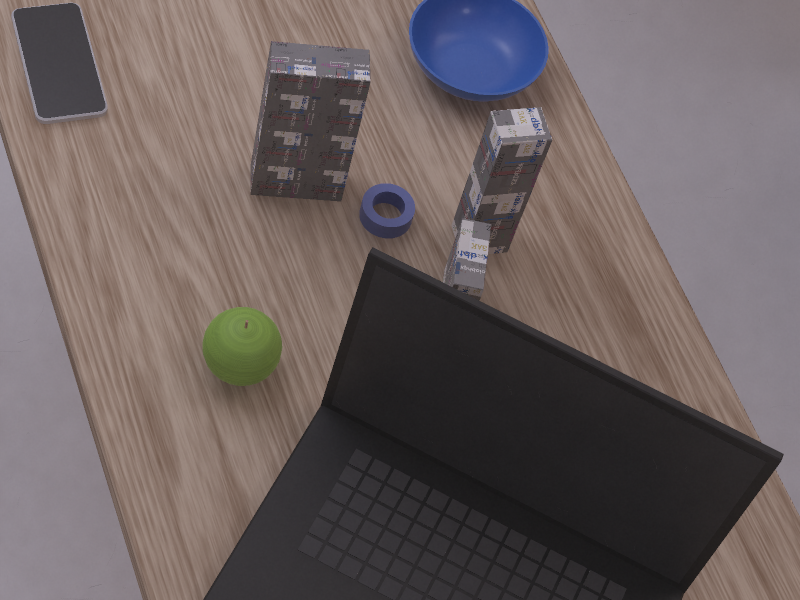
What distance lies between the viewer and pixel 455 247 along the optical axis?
155.8 centimetres

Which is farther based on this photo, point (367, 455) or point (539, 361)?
point (367, 455)

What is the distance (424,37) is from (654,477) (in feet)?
1.94

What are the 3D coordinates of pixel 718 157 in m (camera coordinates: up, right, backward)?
(0.233, 0.520, -2.765)

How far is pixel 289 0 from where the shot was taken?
1771mm

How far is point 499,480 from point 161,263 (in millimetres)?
375

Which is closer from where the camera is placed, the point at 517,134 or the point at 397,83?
the point at 517,134

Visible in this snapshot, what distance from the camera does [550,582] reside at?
4.748ft

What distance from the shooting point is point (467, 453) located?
1.46m

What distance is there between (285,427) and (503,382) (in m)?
0.23

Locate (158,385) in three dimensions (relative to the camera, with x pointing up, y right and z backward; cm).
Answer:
(-7.6, -21.4, -149.9)

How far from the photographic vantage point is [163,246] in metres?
1.58

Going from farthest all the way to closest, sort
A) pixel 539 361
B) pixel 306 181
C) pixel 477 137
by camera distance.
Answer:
pixel 477 137 > pixel 306 181 > pixel 539 361

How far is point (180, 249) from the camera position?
158.0 cm

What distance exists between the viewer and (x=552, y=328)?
160.5cm

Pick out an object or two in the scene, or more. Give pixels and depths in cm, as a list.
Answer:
- phone (59, 63): 166.3 cm

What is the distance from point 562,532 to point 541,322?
223mm

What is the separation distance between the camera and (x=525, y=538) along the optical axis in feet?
4.81
